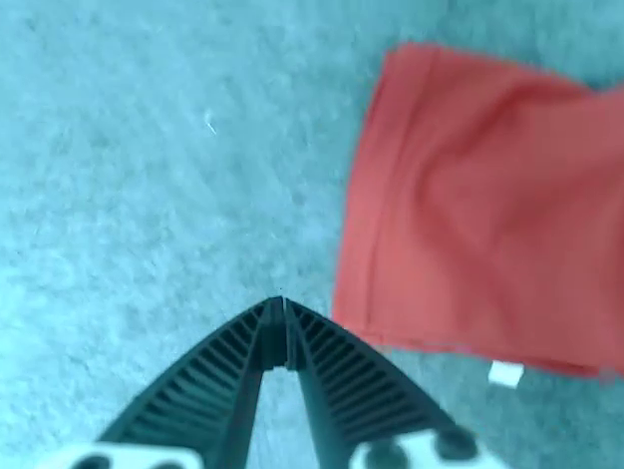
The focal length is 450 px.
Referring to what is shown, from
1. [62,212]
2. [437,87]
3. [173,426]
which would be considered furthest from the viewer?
[62,212]

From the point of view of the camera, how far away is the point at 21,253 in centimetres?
25.5

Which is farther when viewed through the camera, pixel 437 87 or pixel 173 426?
pixel 437 87

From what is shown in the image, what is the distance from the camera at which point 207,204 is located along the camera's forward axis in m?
0.242

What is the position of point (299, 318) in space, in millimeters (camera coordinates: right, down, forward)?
(-3, 23, 121)

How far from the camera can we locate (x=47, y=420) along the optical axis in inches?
10.26

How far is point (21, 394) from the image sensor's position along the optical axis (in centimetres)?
26.1

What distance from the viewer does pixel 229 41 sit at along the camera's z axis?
0.236m

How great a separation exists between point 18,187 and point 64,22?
0.309 feet

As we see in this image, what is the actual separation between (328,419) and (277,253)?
156 mm

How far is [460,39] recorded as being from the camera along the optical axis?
0.737ft

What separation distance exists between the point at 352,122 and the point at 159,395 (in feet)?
0.576

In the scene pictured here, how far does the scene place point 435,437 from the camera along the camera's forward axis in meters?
0.077

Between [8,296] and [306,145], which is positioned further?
[8,296]

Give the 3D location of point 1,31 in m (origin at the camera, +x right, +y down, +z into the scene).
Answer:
(-0.173, -0.113, 0.249)

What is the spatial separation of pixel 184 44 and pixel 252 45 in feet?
0.120

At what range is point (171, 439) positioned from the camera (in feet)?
0.264

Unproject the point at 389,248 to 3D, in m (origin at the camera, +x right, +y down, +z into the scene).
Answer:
(0.040, 0.008, 0.234)

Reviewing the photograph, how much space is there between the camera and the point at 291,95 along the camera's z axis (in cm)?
23.5

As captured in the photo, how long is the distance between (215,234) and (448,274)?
0.124 m

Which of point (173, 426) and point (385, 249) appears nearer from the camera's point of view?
point (173, 426)

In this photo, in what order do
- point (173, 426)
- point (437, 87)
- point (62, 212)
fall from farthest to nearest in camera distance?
point (62, 212), point (437, 87), point (173, 426)

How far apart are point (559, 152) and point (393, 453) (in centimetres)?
19.9
